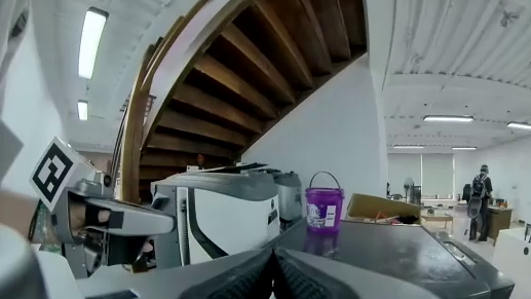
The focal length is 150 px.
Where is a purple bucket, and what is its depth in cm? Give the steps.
Position in the image: (324, 201)
Opposite edges: (306, 202), (342, 202)
Span in the image = 342 − 306 = 36 px
True span ≈ 14.3 cm
Distance = focal length × true span / span in the image = 150 × 14.3 / 36 = 59.6 cm
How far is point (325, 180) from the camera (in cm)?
170.0
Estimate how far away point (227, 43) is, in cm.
83.4
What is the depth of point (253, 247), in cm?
62.9
